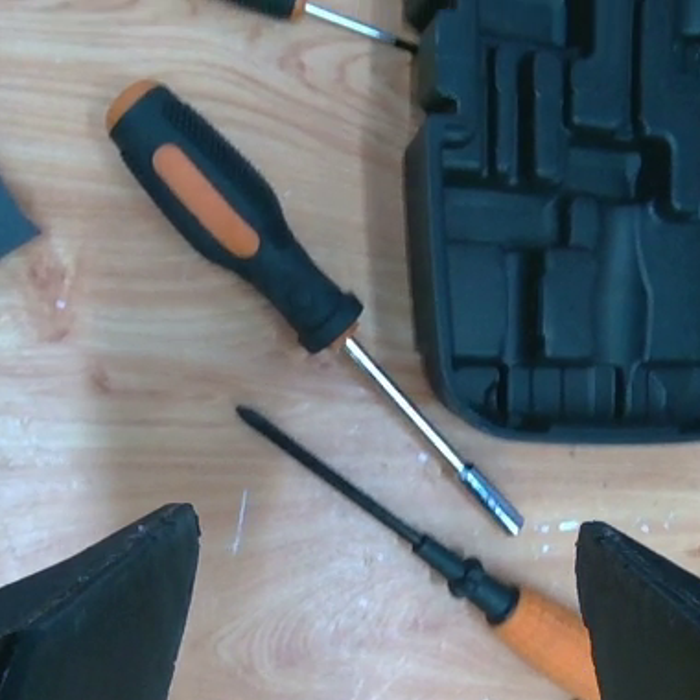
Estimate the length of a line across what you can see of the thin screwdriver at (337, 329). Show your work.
Actual size ≈ 19.9 cm
Edges: (119, 95), (521, 527)
Size in the image = √((521 - 119)² + (527 - 95)²) = 590 px
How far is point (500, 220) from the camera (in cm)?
26.0
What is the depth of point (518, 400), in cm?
27.1
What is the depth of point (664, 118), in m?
0.266
